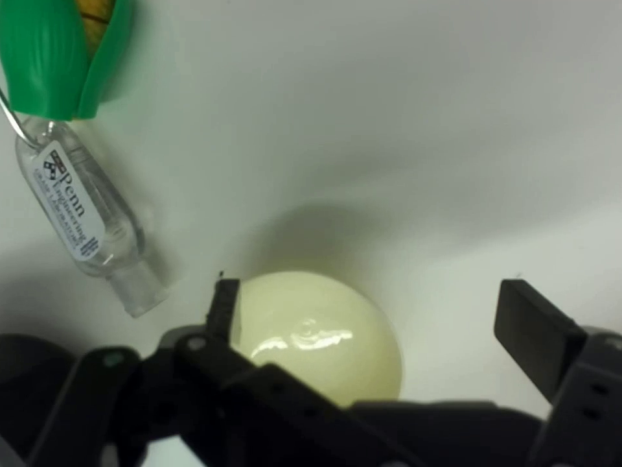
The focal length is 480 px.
Q1. Say the depth of the spot at (276, 390). Answer in cm. Tell me briefly.
A1. Close to 9.1 centimetres.

Q2. In this photo, does the corn toy lie less than 30 centimetres from the point the shot was taken from? Answer yes or no.
A2. yes

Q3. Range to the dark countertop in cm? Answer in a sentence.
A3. I can't tell, because I don't see any dark countertop.

Q4. Estimate how far from the lens the spot at (342, 131) is. Answer in cm. Answer in a sentence.
A4. It's 19.9 centimetres away.

Q5. The spot at (557, 299) from the cream bowl near (321, 321), distance in cm? Tell me briefly.
A5. ~10.1 centimetres

